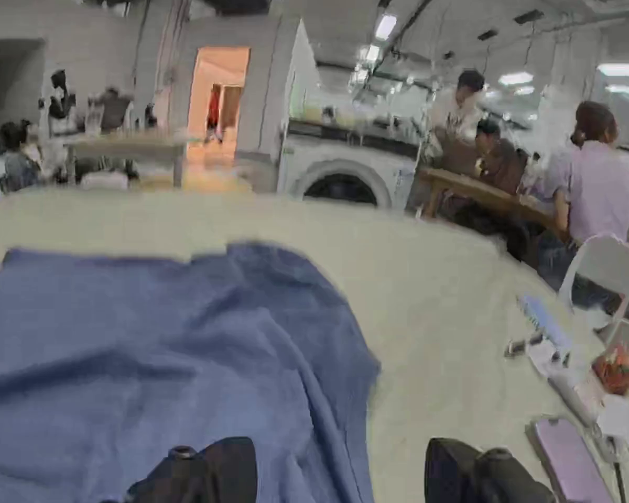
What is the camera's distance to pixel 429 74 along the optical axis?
263.52 inches

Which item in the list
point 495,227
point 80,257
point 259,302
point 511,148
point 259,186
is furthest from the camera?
point 259,186

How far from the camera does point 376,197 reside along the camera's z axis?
4.355 ft

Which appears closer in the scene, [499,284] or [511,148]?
[499,284]

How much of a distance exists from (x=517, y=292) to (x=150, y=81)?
642.8 centimetres

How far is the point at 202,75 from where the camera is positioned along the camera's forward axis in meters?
5.455

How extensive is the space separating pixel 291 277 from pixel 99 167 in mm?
3402

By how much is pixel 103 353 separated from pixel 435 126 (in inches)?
67.20

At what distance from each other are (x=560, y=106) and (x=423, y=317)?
23.037 feet

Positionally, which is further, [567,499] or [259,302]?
[259,302]

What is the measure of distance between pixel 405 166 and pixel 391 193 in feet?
0.455

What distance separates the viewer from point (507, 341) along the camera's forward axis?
38.9 cm

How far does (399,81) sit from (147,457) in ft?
27.737

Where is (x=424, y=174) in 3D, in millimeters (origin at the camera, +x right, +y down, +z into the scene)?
(483, -362, 1265)

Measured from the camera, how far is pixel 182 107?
5.488 meters

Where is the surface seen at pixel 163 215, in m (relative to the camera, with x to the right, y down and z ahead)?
(-0.378, -0.104, 0.696)

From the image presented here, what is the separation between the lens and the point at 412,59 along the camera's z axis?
21.708ft

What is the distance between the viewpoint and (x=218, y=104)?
230.23 inches

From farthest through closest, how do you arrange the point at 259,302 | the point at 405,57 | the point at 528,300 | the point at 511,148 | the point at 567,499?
1. the point at 405,57
2. the point at 511,148
3. the point at 528,300
4. the point at 259,302
5. the point at 567,499

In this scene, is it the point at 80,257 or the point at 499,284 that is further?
the point at 499,284

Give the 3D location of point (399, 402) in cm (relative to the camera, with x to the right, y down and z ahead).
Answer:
(8.6, 15.1, 26.5)

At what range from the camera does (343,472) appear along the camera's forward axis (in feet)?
0.597

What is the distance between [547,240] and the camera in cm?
122.2
